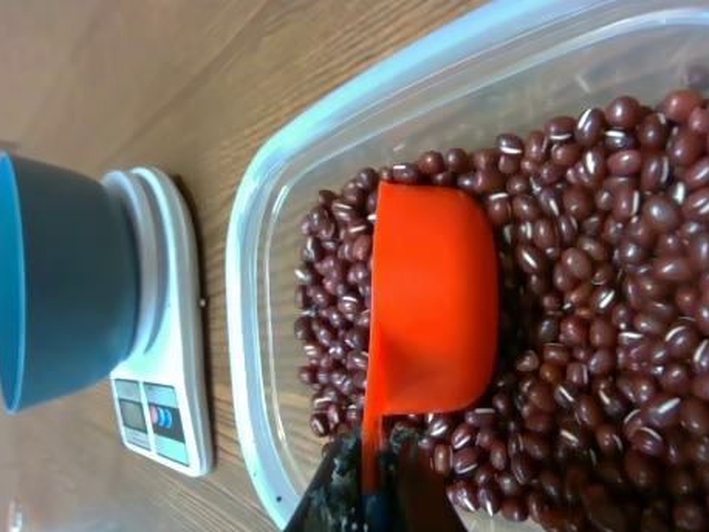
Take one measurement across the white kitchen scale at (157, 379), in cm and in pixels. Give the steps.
Real size ≈ 21.5 cm
Edge pixels: (145, 169), (164, 465)
Size in pixels = √((164 − 145)² + (465 − 169)²) = 297 px
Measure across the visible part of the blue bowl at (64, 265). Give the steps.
Real size ≈ 14.0 cm
Edge pixels: (64, 169), (64, 395)
Size in pixels = 395 − 169 = 226 px
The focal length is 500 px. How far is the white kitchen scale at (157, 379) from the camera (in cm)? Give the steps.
Distance from the camera = focal length × real size ÷ size in pixels = 500 × 21.5 ÷ 297 = 36.2 cm
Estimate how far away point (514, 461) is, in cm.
12.0
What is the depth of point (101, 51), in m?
0.53
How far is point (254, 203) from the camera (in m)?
0.15
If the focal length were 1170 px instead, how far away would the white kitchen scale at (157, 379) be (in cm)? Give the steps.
Distance from the camera = focal length × real size ÷ size in pixels = 1170 × 21.5 ÷ 297 = 84.7 cm
